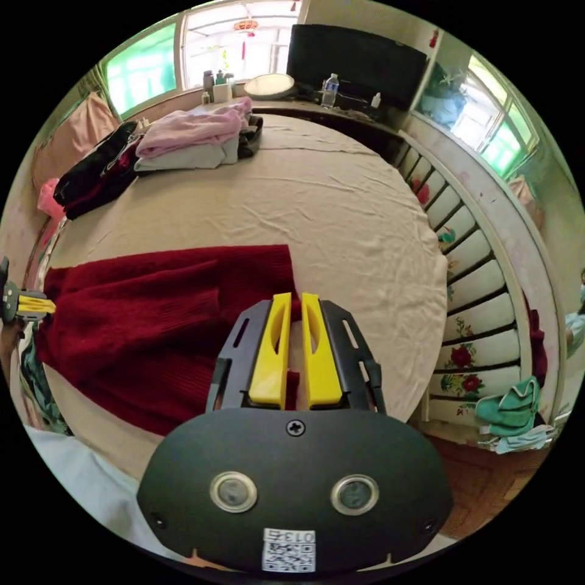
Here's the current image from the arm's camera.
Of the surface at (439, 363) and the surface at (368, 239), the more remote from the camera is the surface at (439, 363).
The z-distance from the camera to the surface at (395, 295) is 26 cm.
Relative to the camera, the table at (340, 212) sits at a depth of 31 cm.
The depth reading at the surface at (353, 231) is 30 cm.
